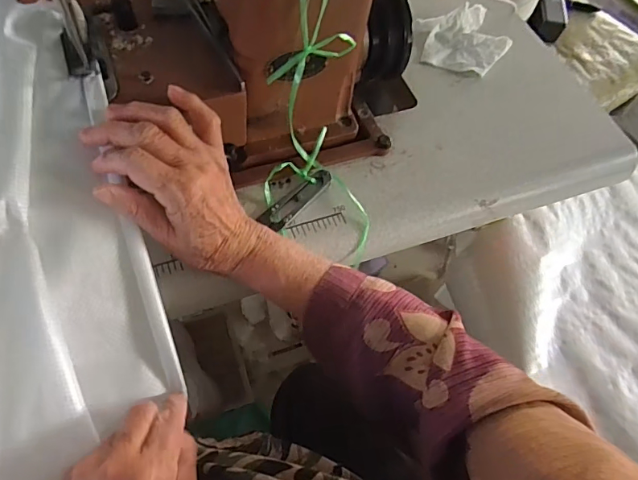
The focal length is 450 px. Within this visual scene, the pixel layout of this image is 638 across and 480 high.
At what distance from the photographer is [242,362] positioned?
39.56 inches

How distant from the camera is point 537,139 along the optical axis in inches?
19.67

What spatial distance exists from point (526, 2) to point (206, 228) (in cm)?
95.9

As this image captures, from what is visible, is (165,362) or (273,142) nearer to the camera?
(165,362)

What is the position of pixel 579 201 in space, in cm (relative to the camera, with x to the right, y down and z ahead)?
(39.0, -5.7, 71.2)

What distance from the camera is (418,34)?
562 mm

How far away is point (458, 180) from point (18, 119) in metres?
0.39

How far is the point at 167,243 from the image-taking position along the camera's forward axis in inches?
12.85

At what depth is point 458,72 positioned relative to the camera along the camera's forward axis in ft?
1.76

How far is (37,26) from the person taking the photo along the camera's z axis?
0.36 meters

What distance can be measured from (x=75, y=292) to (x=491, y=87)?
0.47 m

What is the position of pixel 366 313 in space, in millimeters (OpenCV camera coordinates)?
(35, 56, 345)

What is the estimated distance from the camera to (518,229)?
656 mm

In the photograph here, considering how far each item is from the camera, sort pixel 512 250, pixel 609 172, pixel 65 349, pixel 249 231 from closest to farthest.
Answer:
pixel 65 349, pixel 249 231, pixel 609 172, pixel 512 250

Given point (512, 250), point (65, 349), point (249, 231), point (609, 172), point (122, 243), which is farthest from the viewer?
point (512, 250)

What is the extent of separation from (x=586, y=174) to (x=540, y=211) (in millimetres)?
196

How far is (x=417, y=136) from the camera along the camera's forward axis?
0.48 m

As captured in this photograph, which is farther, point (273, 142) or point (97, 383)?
point (273, 142)

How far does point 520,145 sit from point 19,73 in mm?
466

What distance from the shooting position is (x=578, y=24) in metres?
1.11

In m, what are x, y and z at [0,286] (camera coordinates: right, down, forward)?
(-0.206, 0.030, 0.278)

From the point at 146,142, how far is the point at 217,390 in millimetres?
779

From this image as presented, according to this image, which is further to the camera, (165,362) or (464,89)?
(464,89)
